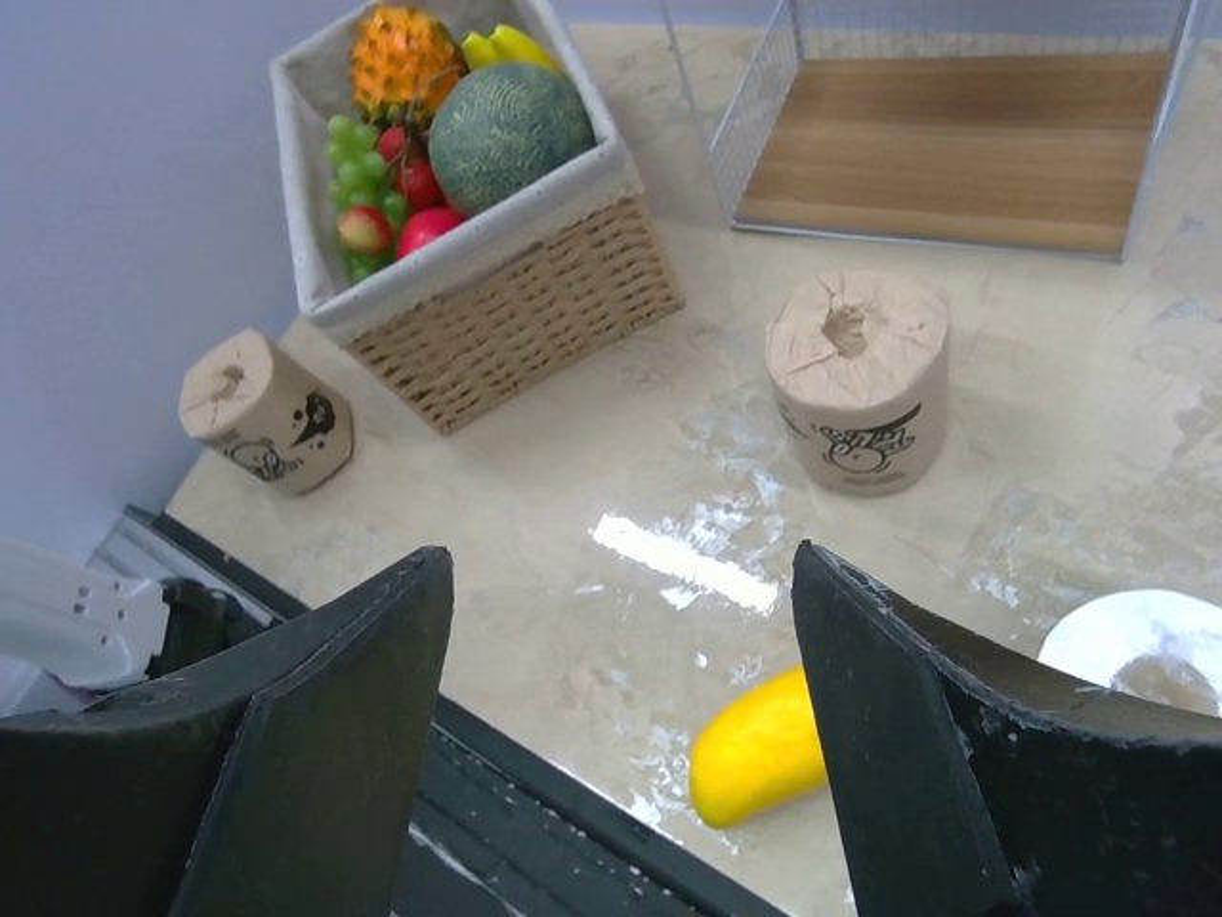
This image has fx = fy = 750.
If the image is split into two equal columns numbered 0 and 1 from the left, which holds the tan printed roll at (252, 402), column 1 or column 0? Column 0
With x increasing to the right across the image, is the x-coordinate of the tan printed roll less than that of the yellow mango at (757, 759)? Yes
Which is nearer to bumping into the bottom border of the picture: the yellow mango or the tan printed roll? The yellow mango
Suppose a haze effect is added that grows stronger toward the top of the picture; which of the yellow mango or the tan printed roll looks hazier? The tan printed roll
